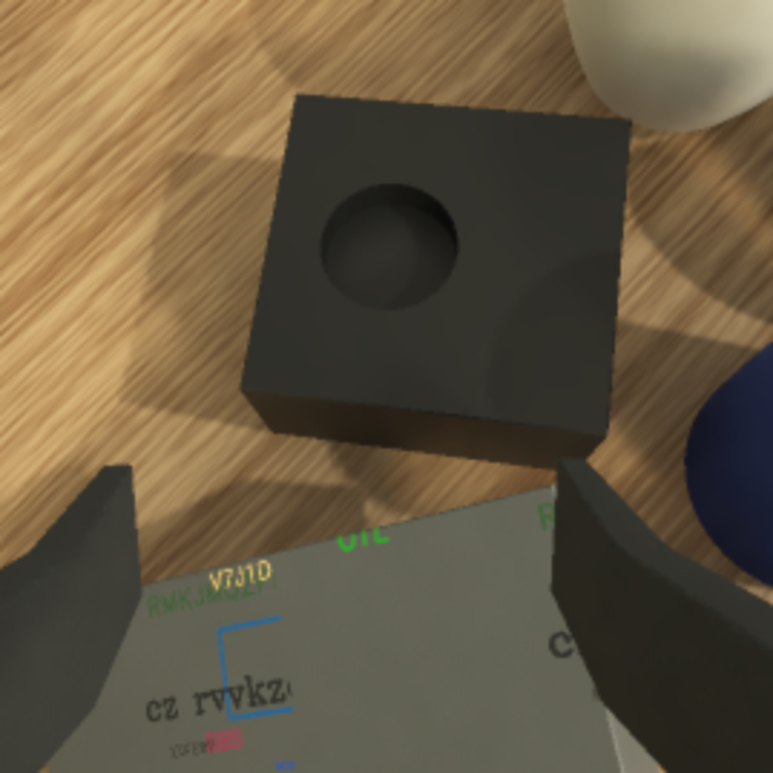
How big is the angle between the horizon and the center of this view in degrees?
74°
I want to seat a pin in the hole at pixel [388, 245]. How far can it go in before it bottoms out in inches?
0.5 inches
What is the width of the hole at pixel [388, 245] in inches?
1.4 inches
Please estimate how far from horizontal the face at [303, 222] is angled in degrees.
0°
